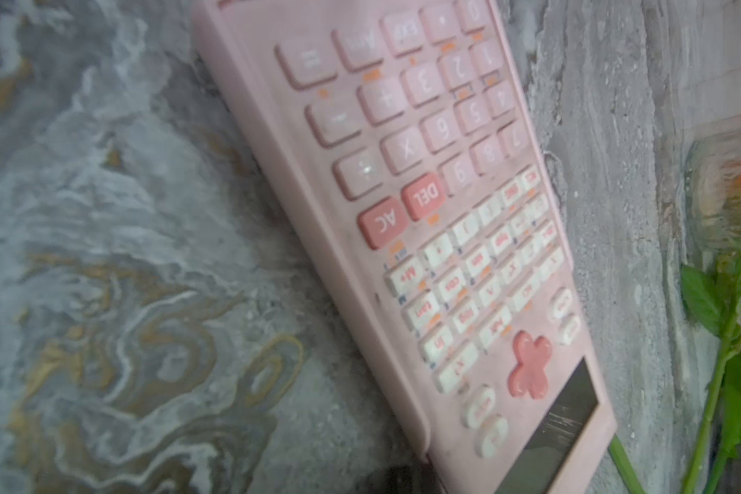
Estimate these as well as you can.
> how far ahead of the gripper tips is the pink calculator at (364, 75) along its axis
About 21 millimeters, forward only.
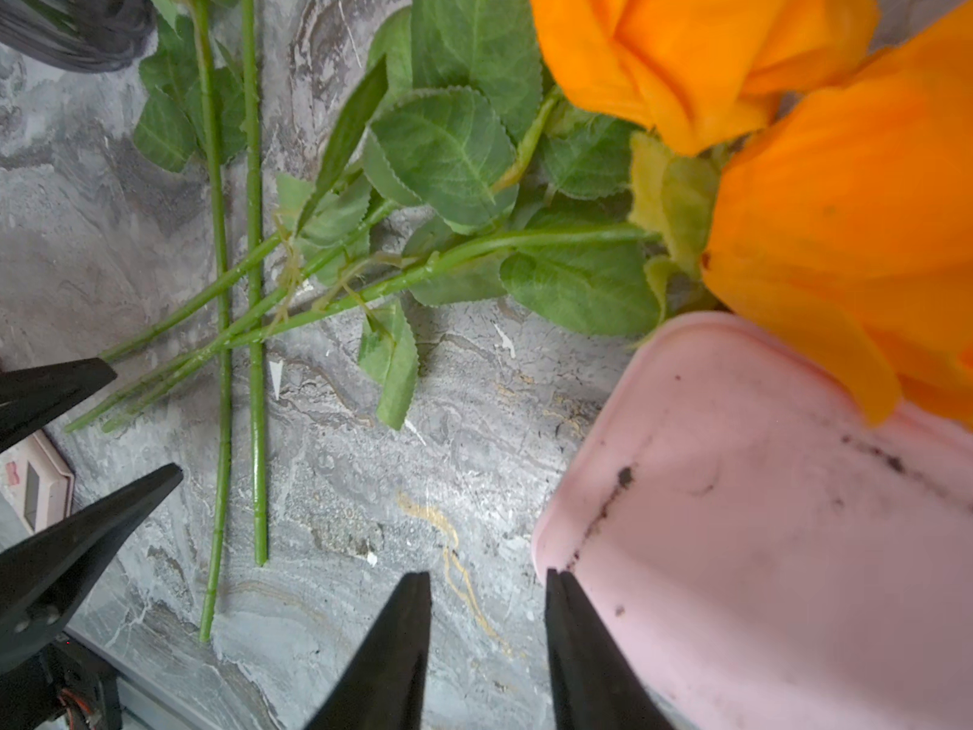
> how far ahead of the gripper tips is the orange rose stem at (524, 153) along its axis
About 58 millimeters, forward only.
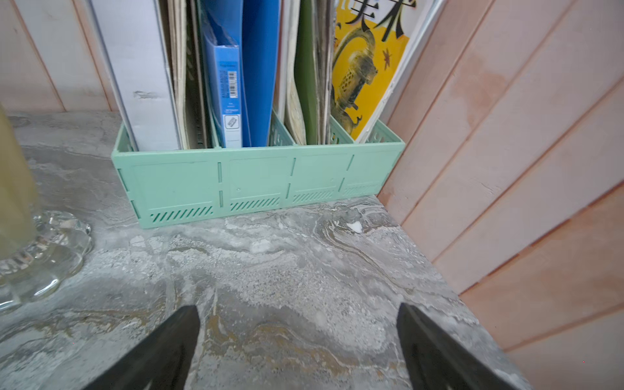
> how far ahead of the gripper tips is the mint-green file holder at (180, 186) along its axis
About 134 millimeters, forward only.
